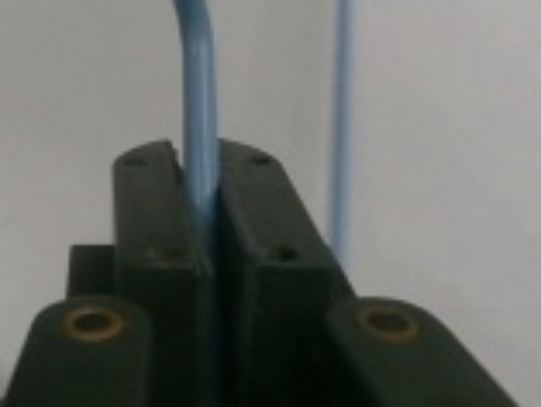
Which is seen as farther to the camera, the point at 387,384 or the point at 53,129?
the point at 53,129

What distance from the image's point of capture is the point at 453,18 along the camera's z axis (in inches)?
10.35

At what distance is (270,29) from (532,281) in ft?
0.348

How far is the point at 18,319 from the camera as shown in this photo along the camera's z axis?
184 millimetres

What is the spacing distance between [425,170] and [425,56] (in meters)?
0.042

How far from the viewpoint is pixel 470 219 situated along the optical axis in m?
0.231

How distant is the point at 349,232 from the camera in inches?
8.62

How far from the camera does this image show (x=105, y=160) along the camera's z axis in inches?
8.21

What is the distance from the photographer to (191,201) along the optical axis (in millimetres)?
96

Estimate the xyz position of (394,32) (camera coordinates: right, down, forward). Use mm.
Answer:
(39, -56, 255)

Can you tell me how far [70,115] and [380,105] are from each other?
9.5cm

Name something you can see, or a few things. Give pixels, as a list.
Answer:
- thin blue wire [191,87]

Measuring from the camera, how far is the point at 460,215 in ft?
0.758

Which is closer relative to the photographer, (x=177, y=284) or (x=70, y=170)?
(x=177, y=284)

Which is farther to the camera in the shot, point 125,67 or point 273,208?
point 125,67

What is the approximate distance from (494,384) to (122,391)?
3.2 cm

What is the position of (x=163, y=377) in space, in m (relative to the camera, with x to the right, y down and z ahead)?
(-0.012, 0.019, 0.080)

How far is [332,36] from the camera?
9.74 inches
